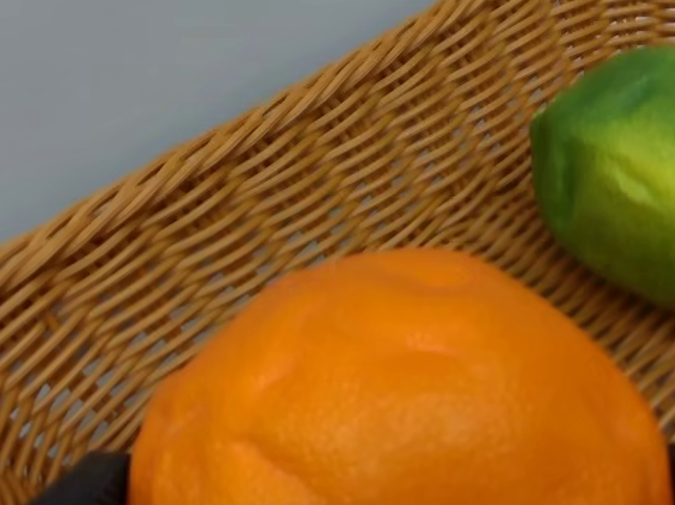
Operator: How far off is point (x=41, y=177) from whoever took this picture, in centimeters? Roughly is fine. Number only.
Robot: 31
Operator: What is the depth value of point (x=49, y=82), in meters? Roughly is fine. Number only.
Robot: 0.29
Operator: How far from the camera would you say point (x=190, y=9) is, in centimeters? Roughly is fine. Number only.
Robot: 30
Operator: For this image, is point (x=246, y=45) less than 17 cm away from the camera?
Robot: no
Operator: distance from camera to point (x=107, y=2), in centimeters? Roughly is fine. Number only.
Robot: 28
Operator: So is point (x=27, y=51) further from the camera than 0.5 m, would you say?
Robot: no
